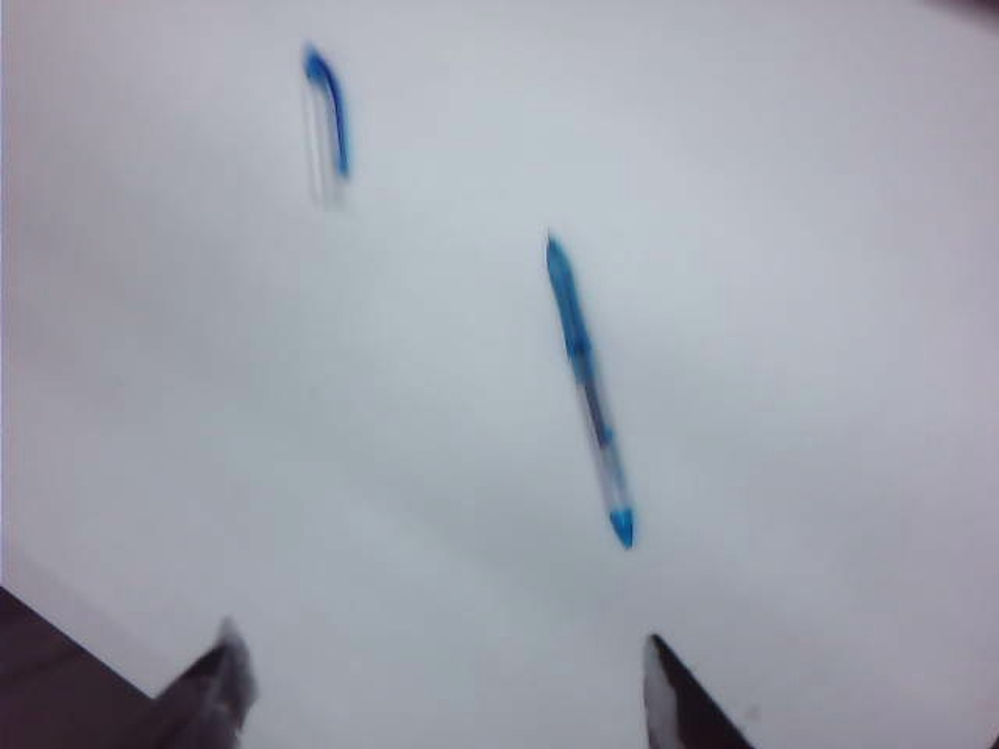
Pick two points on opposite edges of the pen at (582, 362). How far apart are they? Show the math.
Actual size ≈ 14.3 cm
Opposite edges: (550, 234), (628, 546)
Size in pixels = √((628 - 550)² + (546 - 234)²) = 322 px
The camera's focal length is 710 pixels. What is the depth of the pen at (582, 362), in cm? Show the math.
Depth = focal length · actual size / size in pixels = 710 · 14.3 / 322 = 31.5 cm
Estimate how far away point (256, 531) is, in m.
0.345
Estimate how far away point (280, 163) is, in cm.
32.5
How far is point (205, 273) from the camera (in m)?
0.338
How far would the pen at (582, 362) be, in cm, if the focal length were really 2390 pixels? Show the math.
Depth = focal length · actual size / size in pixels = 2390 · 14.3 / 322 = 106.1 cm
